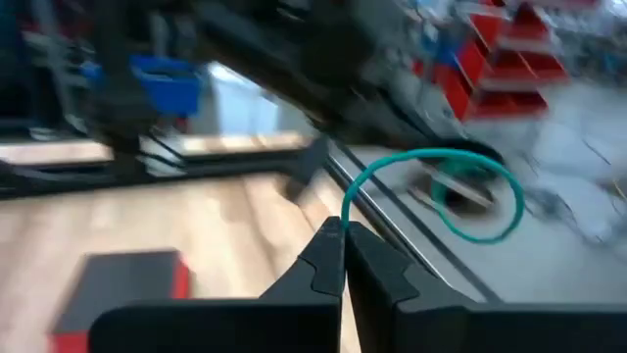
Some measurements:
- Say whether the point at (160,232) sits closer to the lens than the point at (42,59) does.
(A) No
(B) Yes
- (B)
- How much distance separates the camera from the point at (23,285)?
(A) 349 mm
(B) 169 mm
(C) 82 mm
(D) 40 mm
- (A)
- Is the point at (15,64) more remote from the camera than the point at (242,41)?
(A) No
(B) Yes
- (B)
- Using depth, how far is the point at (42,59) from the point at (23,285)?
(A) 5465 mm
(B) 2194 mm
(C) 1390 mm
(D) 3463 mm
- (B)
- Which one is deeper in the image, the point at (145,307) or the point at (449,14)?
(A) the point at (145,307)
(B) the point at (449,14)
- (B)
- what is distance between the point at (242,41) and the point at (145,307)
(A) 210 mm
(B) 59 mm
(C) 31 mm
(D) 112 mm
- (A)
